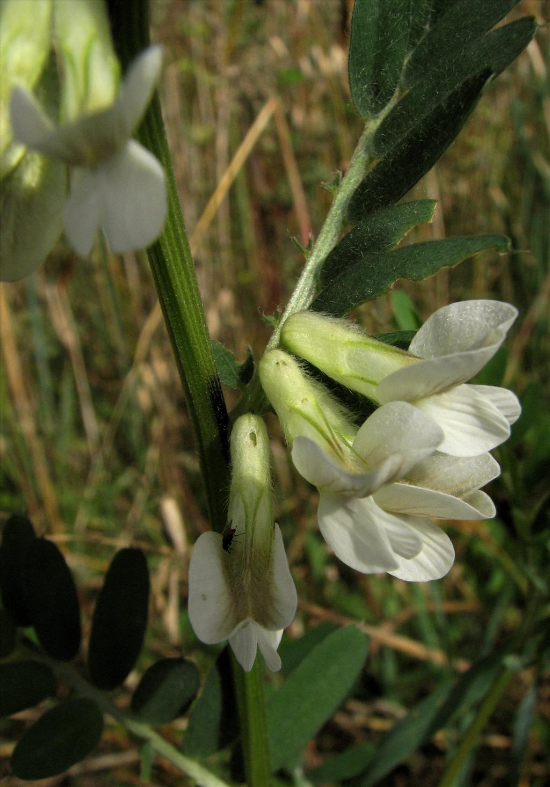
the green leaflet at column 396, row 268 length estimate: 1.9 cm
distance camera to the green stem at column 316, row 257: 11.7 cm
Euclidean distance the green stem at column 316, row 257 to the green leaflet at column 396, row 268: 1.1 cm
